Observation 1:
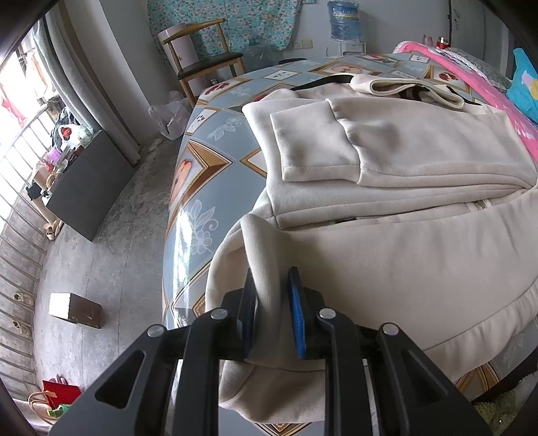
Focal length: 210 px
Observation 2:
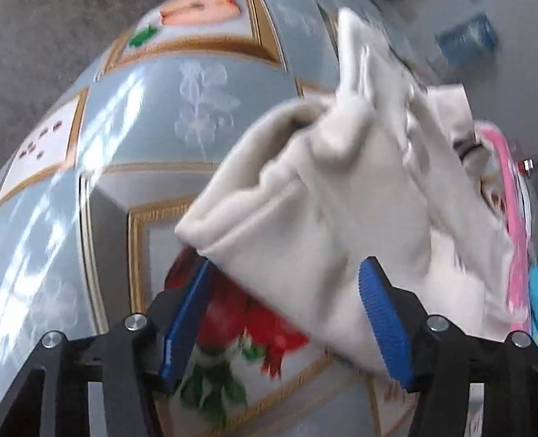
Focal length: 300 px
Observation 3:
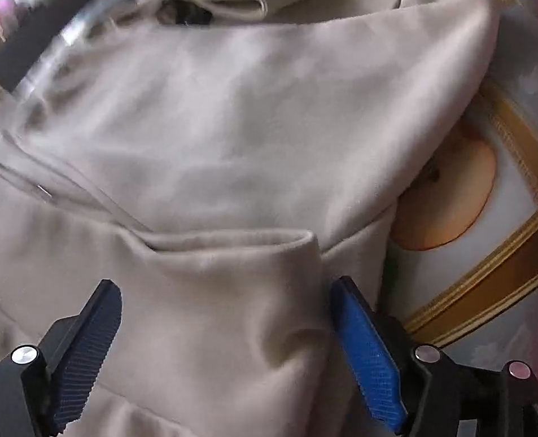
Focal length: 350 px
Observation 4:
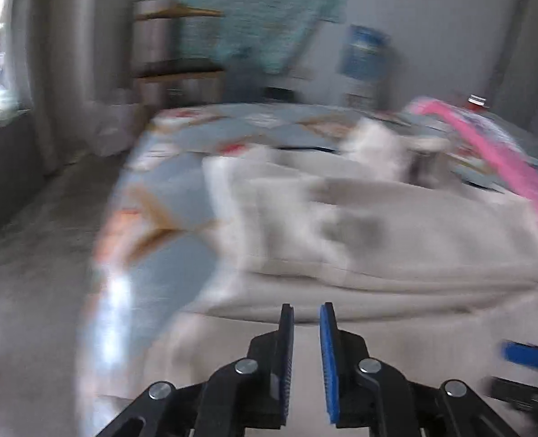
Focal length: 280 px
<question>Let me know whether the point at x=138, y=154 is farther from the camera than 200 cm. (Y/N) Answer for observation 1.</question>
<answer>N</answer>
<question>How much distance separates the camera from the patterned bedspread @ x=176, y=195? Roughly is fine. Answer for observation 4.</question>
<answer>around 28 cm</answer>
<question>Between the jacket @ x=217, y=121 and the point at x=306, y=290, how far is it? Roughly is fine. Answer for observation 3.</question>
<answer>around 11 cm</answer>
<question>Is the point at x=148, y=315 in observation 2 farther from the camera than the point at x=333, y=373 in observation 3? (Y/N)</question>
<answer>N</answer>
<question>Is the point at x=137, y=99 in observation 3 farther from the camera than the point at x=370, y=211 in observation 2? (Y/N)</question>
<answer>Y</answer>
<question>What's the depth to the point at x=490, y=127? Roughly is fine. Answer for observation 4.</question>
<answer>around 69 cm</answer>
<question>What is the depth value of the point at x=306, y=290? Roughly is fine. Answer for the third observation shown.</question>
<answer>around 12 cm</answer>
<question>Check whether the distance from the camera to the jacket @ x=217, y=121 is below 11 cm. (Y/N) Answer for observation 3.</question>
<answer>N</answer>
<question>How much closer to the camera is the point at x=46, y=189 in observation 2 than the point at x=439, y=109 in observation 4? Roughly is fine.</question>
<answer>58 cm</answer>
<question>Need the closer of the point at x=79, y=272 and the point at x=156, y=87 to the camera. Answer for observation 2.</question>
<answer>the point at x=79, y=272</answer>
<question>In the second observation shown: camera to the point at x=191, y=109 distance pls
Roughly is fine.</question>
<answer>around 14 cm</answer>
